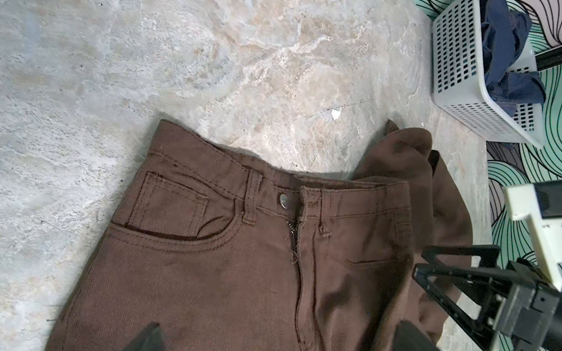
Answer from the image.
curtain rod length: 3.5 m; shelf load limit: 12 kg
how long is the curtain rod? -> the curtain rod is 3.5 m long.
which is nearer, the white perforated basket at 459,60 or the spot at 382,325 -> spot at 382,325
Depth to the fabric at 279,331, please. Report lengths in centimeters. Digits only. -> 27.6
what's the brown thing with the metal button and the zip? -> it's a pair of brown trousers.
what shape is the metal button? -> the button is round.
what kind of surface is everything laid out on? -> a mottled, pale grey stone-like surface
